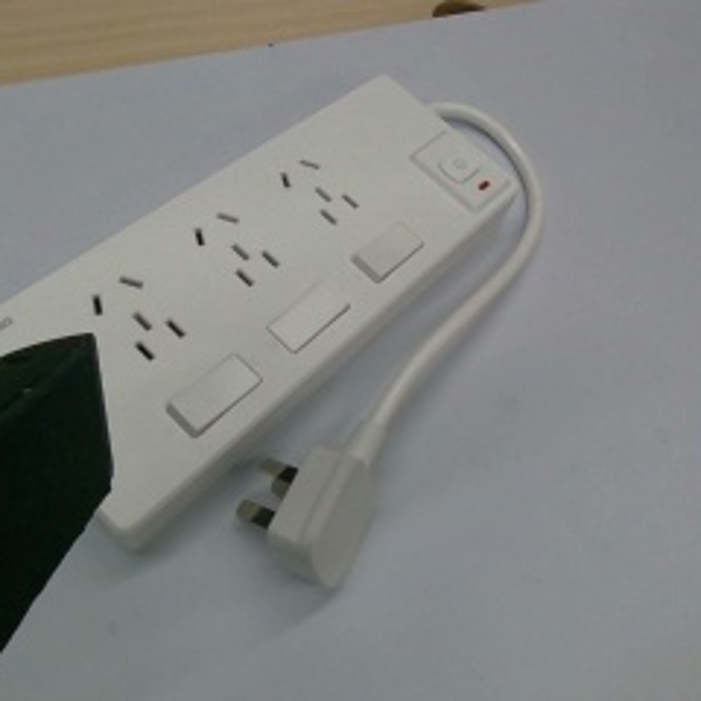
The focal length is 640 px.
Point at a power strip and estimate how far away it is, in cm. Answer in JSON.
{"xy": [235, 293], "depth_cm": 22.2}
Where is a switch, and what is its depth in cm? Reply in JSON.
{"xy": [223, 387], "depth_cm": 20.5}
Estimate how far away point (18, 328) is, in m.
0.200
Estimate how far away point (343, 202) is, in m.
0.251
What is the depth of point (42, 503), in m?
0.075
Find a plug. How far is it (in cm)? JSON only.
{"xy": [316, 524], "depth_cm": 18.3}
